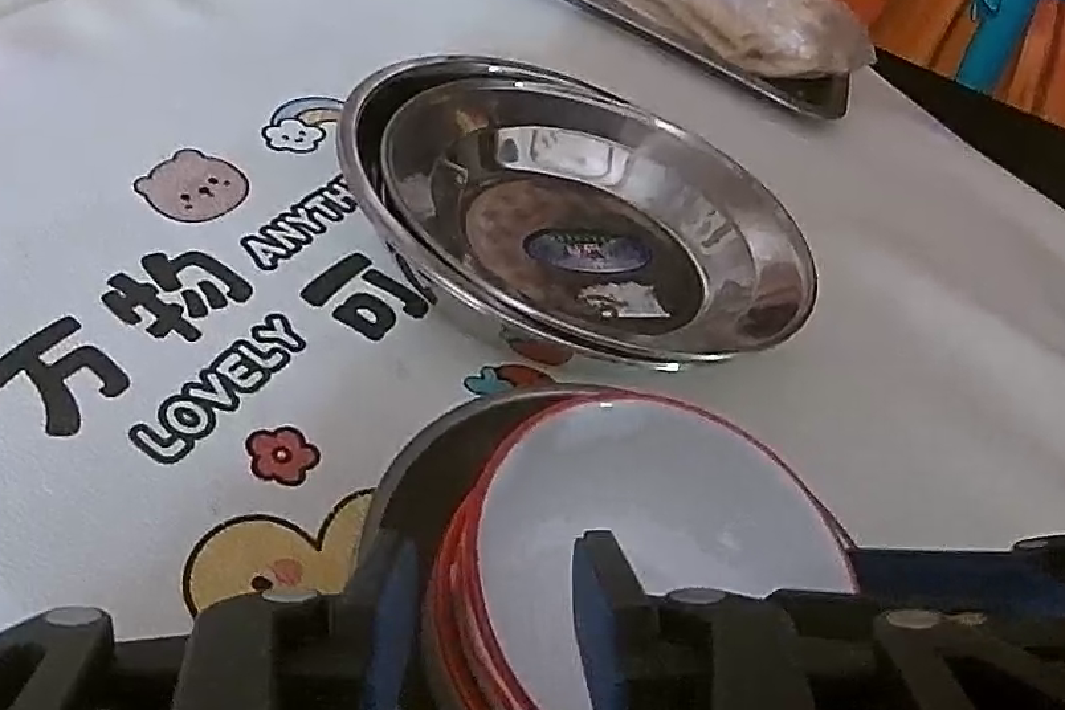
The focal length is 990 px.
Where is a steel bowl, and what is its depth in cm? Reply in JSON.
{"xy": [570, 215], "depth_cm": 36.4}
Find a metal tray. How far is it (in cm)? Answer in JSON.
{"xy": [820, 96], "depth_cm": 53.7}
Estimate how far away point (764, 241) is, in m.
0.356
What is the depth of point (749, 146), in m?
0.487
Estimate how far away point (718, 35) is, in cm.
52.1
